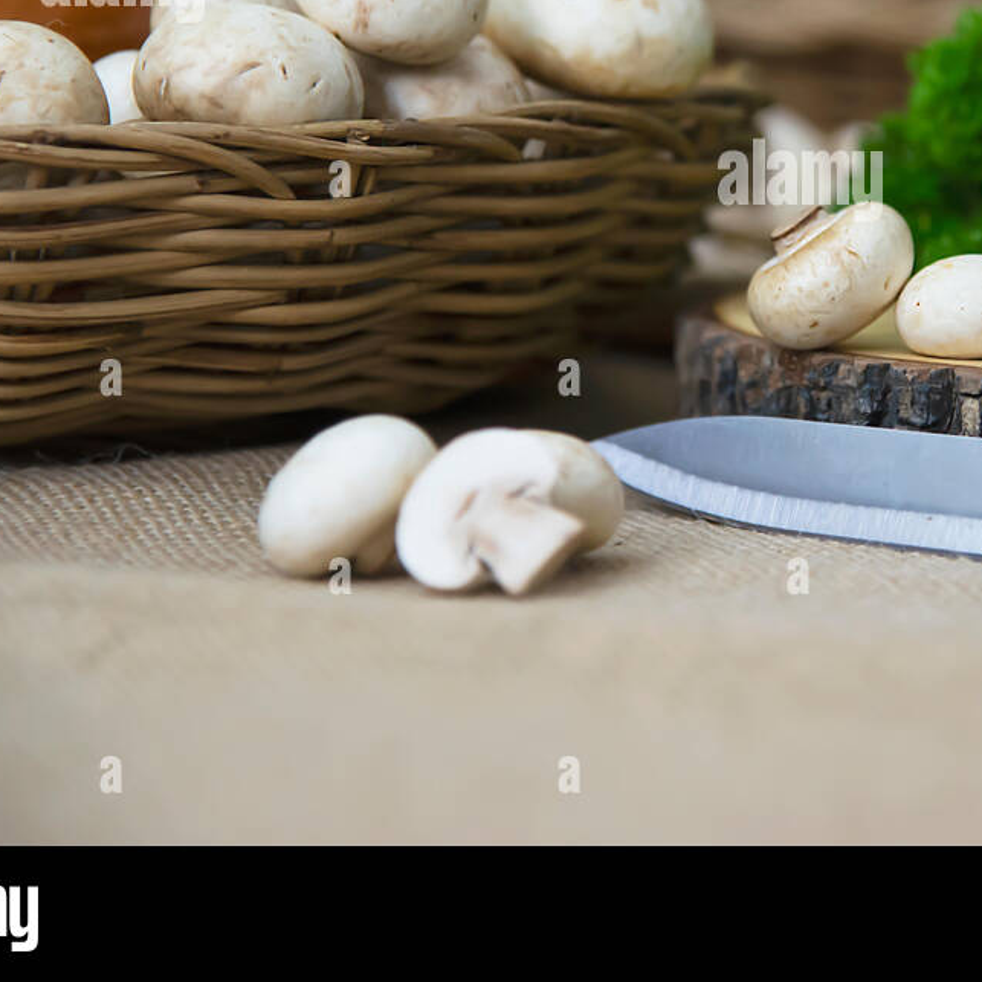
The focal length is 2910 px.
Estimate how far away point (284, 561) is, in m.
0.447
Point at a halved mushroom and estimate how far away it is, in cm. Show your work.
Pixel: (504, 510)
Endpoints: (394, 541), (616, 478)
Apparent size = √((616 − 394)² + (541 − 478)²) = 231 px
Actual size ≈ 3.5 cm
Depth = focal length × actual size ÷ apparent size = 2910 × 3.5 ÷ 231 = 44.1 cm
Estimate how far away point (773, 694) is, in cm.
41.4
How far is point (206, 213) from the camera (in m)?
0.472
